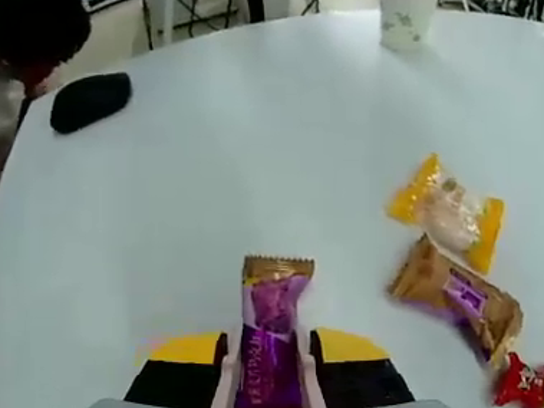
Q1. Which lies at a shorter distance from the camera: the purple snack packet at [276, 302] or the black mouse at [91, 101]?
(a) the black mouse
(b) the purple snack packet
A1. b

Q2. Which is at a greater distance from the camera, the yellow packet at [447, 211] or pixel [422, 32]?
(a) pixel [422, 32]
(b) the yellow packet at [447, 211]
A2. a

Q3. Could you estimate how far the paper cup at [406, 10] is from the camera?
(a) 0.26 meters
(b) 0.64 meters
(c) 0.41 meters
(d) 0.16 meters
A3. a

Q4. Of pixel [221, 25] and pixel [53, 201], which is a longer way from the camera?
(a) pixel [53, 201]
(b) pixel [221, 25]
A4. b

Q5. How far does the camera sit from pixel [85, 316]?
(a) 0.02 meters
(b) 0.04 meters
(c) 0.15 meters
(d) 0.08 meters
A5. c

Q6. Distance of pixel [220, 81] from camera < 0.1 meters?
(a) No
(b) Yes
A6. a

